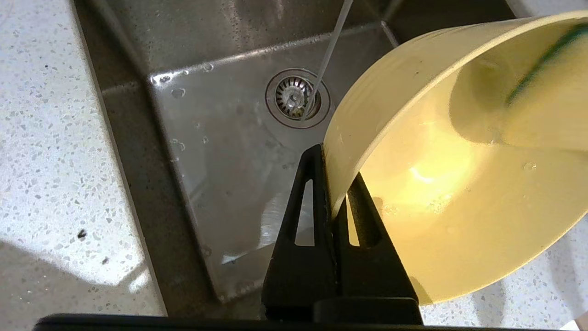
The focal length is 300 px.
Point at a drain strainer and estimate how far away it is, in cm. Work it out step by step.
Location: (288, 91)
Edges: (265, 98), (329, 98)
Size in the image = 329 - 265 = 64 px
Actual size ≈ 11.9 cm
Distance from the camera = focal length * actual size / size in the image = 300 * 11.9 / 64 = 55.8 cm
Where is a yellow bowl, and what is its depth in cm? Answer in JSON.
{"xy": [480, 199], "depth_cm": 15.9}
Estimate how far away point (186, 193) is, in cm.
47.3
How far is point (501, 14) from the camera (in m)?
0.411
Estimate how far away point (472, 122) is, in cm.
15.3
